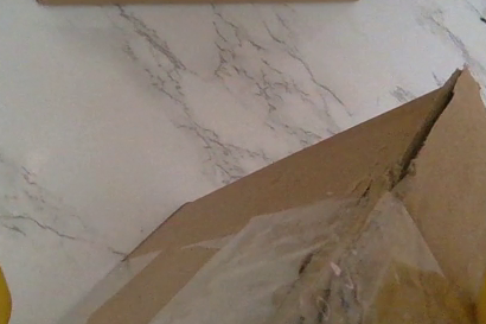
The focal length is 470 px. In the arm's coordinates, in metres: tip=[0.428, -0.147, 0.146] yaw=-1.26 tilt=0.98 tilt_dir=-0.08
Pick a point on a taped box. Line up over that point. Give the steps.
Taped box: pixel (302, 297)
Where the gripper would land: (241, 288)
Offset right in the picture: about -0.004 m
Offset up in the picture: about -0.003 m
Picture right, in the arm's axes = (cos(yaw), sin(yaw)) = (cos(-1.26), sin(-1.26)) = (0.306, -0.952)
Picture up, in the arm's axes = (-sin(yaw), cos(yaw)) = (0.952, 0.306)
Move = offset right * picture right + offset up * picture up = -0.004 * (0.306, -0.952) + (-0.003) * (0.952, 0.306) = (-0.004, 0.003) m
New position = tip + move = (0.428, -0.147) + (-0.004, 0.003) = (0.424, -0.144) m
Distance to move = sqrt((-0.004)^2 + 0.003^2) = 0.005 m
Already lined up (within 0.02 m)? 0.005 < 0.02, so yes
